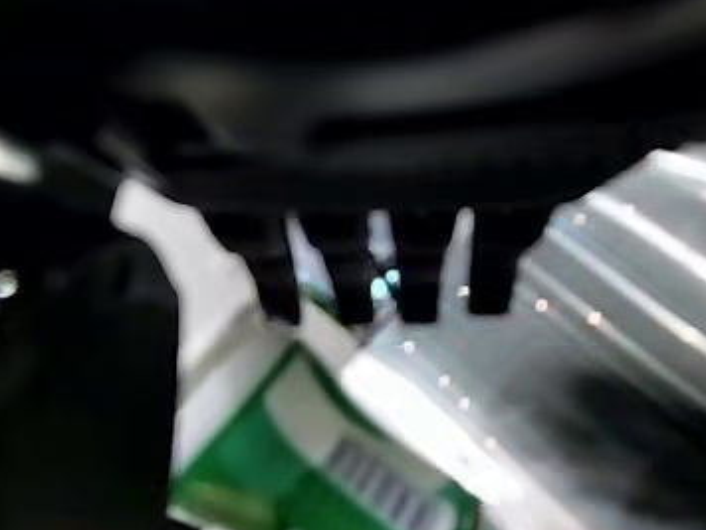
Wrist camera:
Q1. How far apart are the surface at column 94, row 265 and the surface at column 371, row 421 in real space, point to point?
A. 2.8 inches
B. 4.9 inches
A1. A. 2.8 inches

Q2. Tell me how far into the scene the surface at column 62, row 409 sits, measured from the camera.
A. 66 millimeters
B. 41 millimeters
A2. A. 66 millimeters

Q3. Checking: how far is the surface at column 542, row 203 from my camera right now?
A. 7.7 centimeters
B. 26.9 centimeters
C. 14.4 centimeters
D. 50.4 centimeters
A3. A. 7.7 centimeters

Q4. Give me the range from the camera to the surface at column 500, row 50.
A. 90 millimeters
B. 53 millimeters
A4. B. 53 millimeters

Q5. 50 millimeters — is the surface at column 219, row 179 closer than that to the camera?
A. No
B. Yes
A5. A. No

